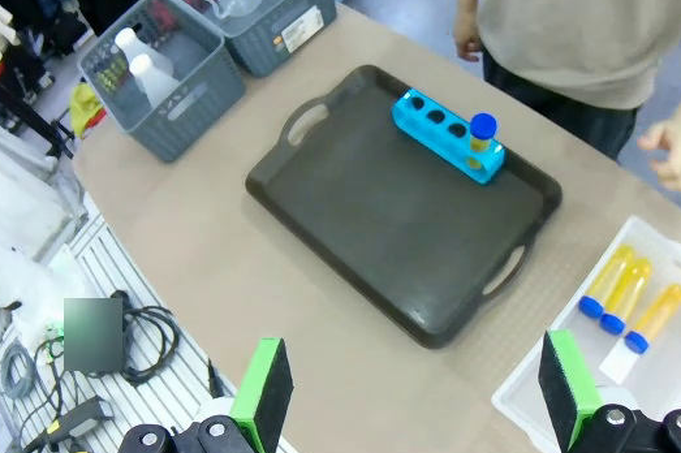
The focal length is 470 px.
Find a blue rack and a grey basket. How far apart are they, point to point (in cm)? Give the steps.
Blue rack: pixel (423, 117), depth ≈ 65.3 cm
Grey basket: pixel (206, 72), depth ≈ 68.6 cm
Difference across the image ≈ 35.6 cm
Depth difference = 68.6 - 65.3 = 3.3 cm
Straight-line distance = √(difference across the image² + depth difference²) = √(35.6² + 3.3²) = 35.8 cm
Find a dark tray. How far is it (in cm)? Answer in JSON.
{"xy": [417, 234], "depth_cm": 64.8}
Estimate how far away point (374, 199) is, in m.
0.676
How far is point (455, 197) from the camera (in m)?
0.662
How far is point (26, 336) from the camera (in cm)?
70.1
